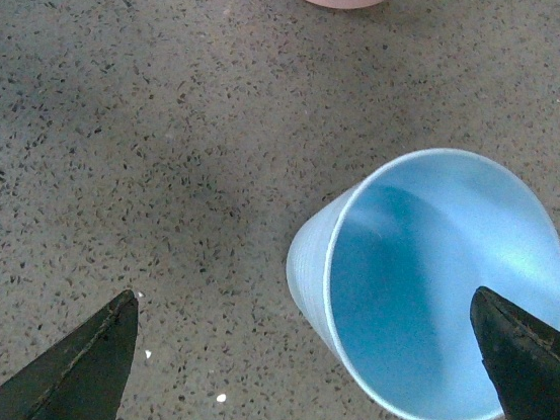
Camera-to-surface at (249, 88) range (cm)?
19.2

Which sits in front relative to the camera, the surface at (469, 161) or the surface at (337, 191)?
surface at (469, 161)

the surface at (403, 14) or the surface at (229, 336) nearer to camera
surface at (229, 336)

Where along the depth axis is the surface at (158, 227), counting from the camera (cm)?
17.4

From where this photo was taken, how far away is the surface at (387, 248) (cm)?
18.8

